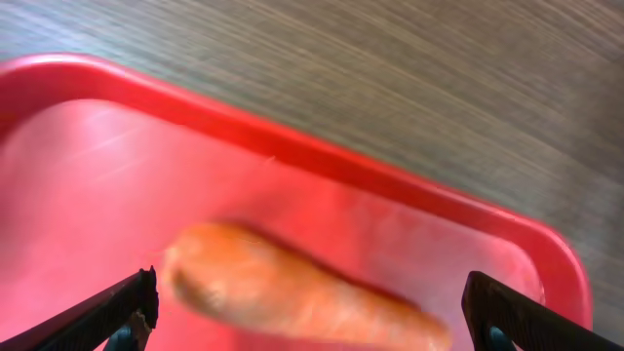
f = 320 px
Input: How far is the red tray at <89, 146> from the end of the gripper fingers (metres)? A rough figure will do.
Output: Estimated at 0.11 metres.
